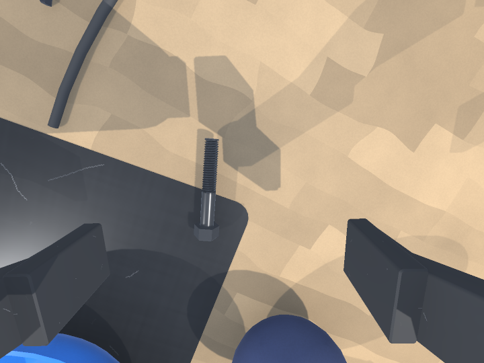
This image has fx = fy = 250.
Say the move that gets the fingers lined up with the bolt at x=208, y=194.
Answer: Left 1.1 centimeters, up 1.2 centimeters
Say the move that gets the fingers lined up with the point at x=462, y=176.
Answer: Right 13.7 centimeters, up 1.9 centimeters
Say the move that gets the fingers lined up with the point at x=99, y=342.
Answer: Left 8.9 centimeters, down 9.3 centimeters
Which way is the point at x=113, y=214, left or right of the gripper jaws?
Answer: Left
What's the along-axis gap between the gripper tips and the bolt at x=208, y=194?
Answer: Around 3.6 centimeters
What distance along the pointing axis separates the jaws from the point at x=462, y=176?
Answer: Around 5.3 centimeters
